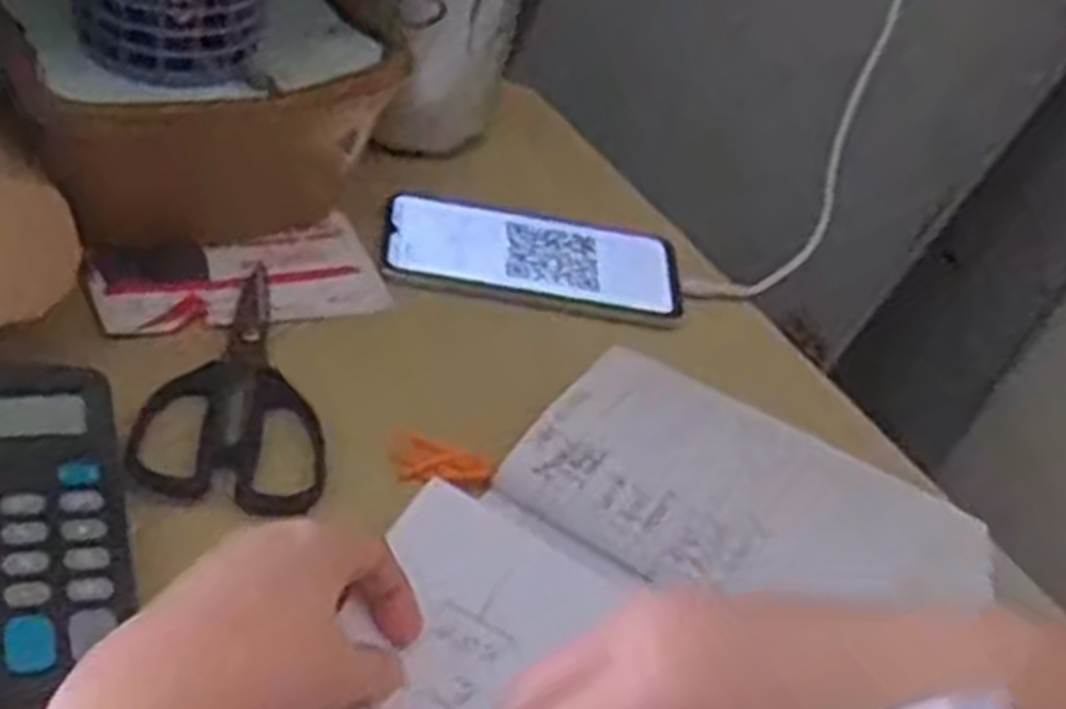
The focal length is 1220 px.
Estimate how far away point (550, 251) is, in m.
0.650
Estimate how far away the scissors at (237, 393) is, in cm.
55.6
